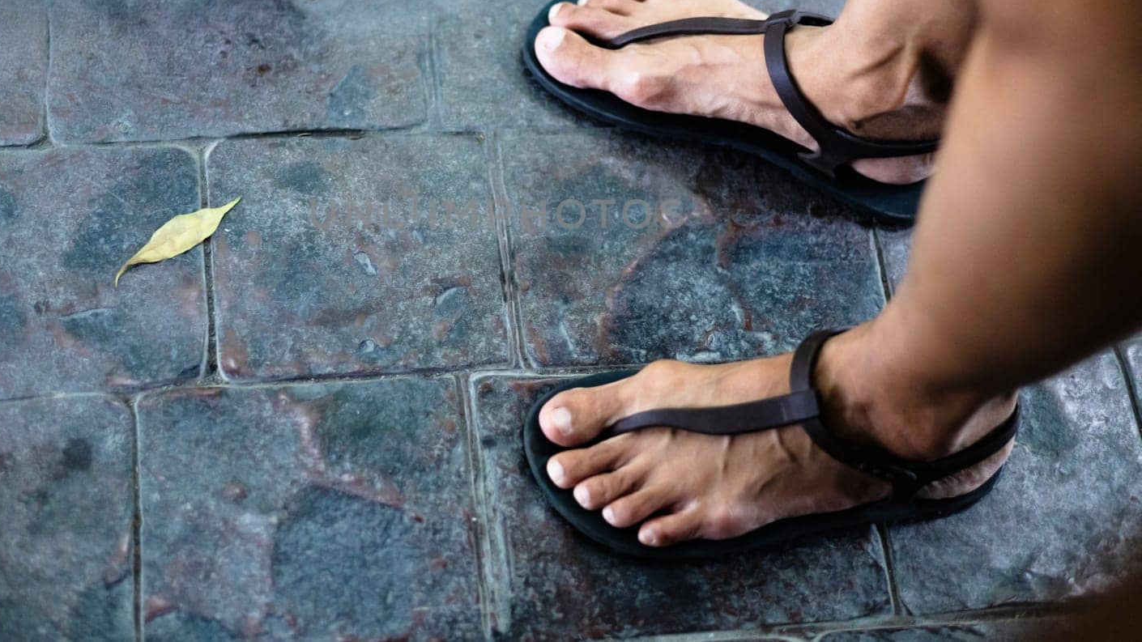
1. Find the depth of pixel (720, 60).
78.8 centimeters.
2. In this picture, how far from the camera is the black flip-flop at pixel (768, 419)?
65.6 centimeters.
3. From the gray paving stone at pixel (677, 260), how far is the black flip-flop at pixel (768, 419)?
14.8 centimeters.
4. Pixel (580, 95) vs pixel (1077, 227), which is nearer the lens?
Pixel (1077, 227).
